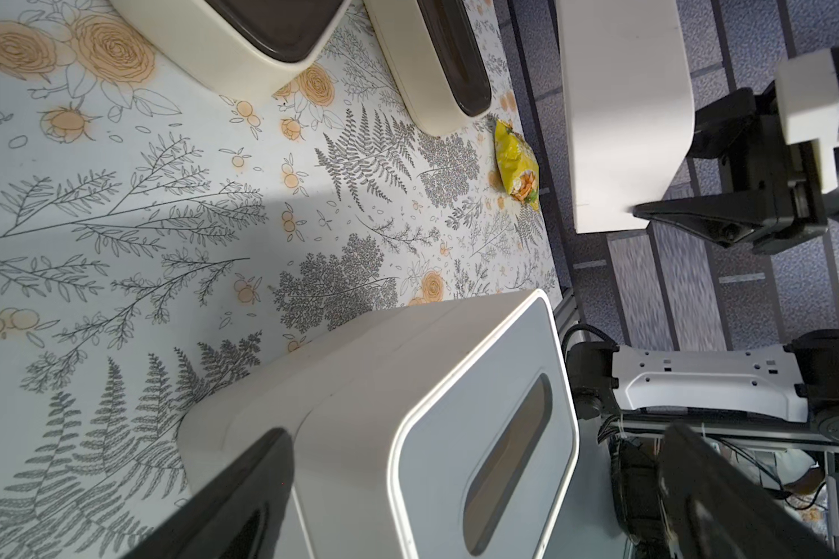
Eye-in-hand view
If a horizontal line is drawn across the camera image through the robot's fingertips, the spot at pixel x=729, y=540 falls below it.
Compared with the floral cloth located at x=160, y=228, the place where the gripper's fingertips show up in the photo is lower.
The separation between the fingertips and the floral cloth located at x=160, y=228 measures 24.8 cm.
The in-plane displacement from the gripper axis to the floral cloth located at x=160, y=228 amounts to 19.6 cm left and 2.0 cm down.
